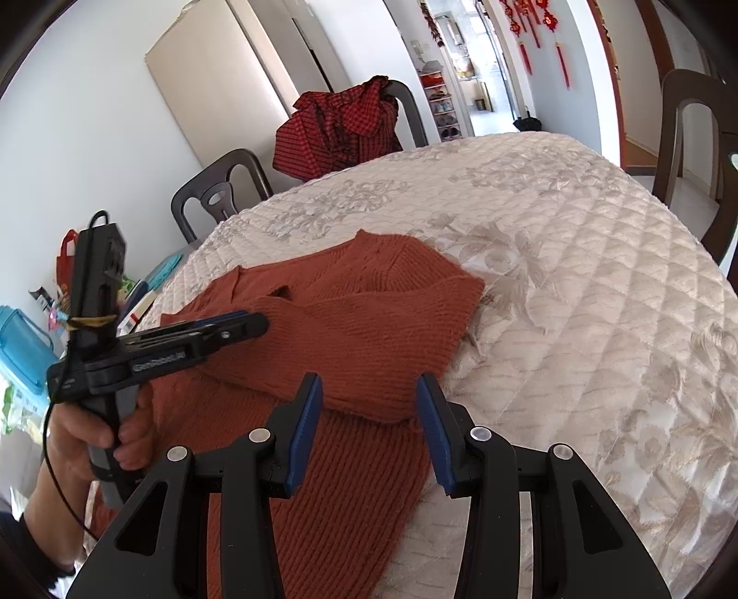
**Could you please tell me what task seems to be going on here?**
Folding a knitted garment.

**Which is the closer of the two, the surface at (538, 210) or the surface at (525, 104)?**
the surface at (538, 210)

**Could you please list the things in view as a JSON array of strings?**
["rust-coloured knitted garment", "quilted cream table cover", "dark chairs", "red and black checked cloth", "black gripper jaws with blue pads", "hand holding a black handheld device", "red hanging decorations", "light blue container", "shelves"]

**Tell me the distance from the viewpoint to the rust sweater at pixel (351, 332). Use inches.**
7.1 inches

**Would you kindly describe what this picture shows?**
A partly folded rust-coloured knitted garment lies on a quilted cream surface in a home, with a black gripper in front and a hand holding another black device on the left.

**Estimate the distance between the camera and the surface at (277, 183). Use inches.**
34.2 inches

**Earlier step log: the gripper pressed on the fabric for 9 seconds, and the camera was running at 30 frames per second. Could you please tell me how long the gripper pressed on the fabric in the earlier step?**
The gripper pressed on the fabric for 9 seconds.

